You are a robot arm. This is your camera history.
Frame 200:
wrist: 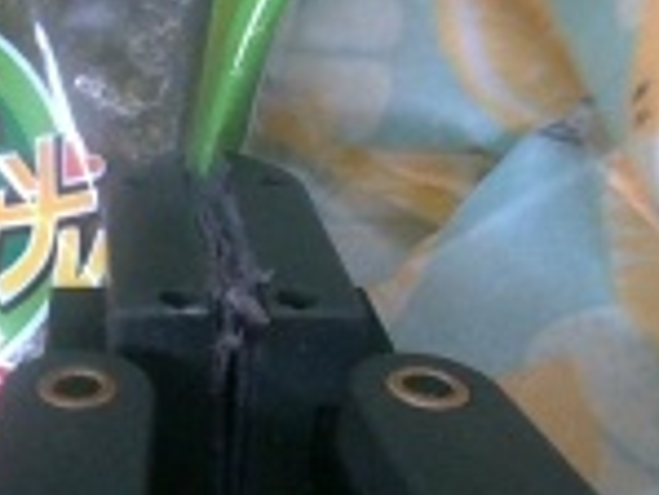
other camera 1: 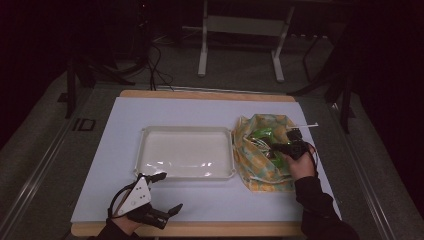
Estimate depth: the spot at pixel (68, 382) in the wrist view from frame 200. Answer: 72 mm.
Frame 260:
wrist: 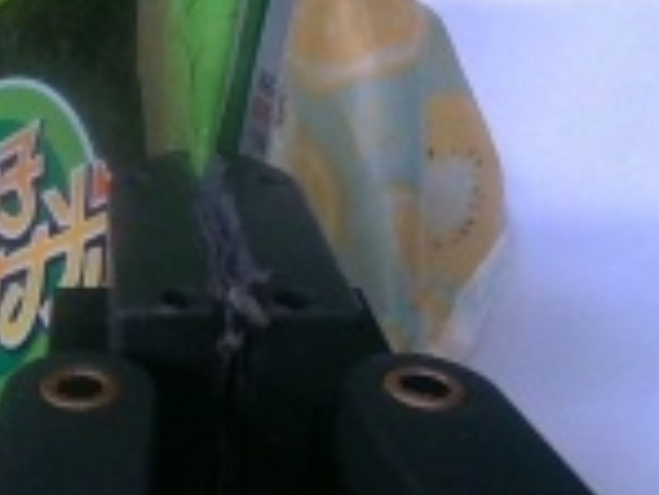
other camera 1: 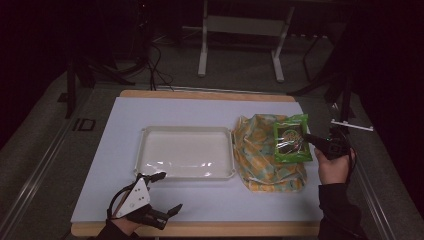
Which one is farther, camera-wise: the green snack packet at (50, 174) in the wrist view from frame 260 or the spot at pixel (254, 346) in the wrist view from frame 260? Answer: The green snack packet at (50, 174) in the wrist view from frame 260.
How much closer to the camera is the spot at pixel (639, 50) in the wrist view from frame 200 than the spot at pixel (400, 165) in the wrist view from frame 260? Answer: 85 mm.
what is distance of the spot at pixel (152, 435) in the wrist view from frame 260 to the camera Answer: 67 mm.
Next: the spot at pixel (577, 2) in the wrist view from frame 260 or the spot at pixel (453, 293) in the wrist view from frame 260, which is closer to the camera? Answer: The spot at pixel (453, 293) in the wrist view from frame 260.
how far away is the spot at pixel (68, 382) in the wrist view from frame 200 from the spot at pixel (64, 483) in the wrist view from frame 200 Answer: 13 mm.
